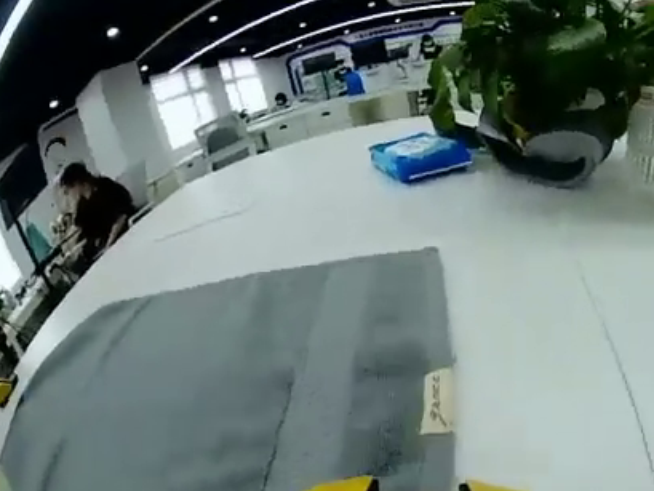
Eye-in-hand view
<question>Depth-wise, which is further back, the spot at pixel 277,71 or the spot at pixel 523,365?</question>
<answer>Looking at the spot at pixel 277,71 and the spot at pixel 523,365, the one further back is the spot at pixel 277,71.</answer>
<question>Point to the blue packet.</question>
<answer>419,155</answer>
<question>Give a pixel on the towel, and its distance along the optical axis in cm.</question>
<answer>239,394, 22 cm</answer>
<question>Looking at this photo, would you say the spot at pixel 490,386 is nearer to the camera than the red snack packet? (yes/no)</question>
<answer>I can't spot any red snack packet.</answer>
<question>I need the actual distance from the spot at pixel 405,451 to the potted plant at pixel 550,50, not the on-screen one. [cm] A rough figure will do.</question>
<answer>The 3D distance between the spot at pixel 405,451 and the potted plant at pixel 550,50 comes to 36 cm.</answer>
